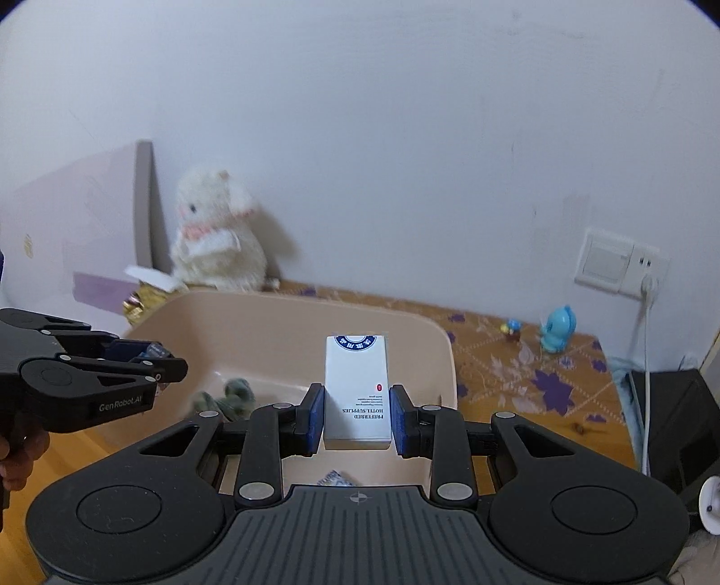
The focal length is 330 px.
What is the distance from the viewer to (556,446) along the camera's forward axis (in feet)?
0.228

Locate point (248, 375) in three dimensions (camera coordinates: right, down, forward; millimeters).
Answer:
(-137, 74, 394)

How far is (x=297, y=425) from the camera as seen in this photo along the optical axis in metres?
0.098

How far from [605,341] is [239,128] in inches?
28.87

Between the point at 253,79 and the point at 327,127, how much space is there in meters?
0.157

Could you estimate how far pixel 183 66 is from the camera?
1.386ft

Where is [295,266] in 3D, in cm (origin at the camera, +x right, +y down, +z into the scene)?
(-11.5, -8.9, 59.4)

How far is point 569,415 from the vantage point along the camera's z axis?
34.7 centimetres

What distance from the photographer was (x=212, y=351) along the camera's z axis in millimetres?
386

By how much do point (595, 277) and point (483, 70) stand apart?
0.352m

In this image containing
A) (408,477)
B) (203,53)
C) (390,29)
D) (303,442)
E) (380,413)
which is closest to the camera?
(303,442)

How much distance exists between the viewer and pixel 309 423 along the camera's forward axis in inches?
3.94

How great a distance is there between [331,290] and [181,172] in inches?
15.13

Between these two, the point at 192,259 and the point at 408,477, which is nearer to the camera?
the point at 408,477

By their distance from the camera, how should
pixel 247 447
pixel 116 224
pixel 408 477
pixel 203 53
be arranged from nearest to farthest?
1. pixel 247 447
2. pixel 408 477
3. pixel 203 53
4. pixel 116 224

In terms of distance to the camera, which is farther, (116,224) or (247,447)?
(116,224)

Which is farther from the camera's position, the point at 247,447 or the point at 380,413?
the point at 380,413

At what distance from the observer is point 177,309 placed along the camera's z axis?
0.341 metres

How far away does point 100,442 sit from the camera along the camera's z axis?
293 millimetres

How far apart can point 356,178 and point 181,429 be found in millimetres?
465

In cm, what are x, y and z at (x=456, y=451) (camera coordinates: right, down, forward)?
(2.3, 3.2, 7.3)

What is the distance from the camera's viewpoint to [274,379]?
388 millimetres

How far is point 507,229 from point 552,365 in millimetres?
209
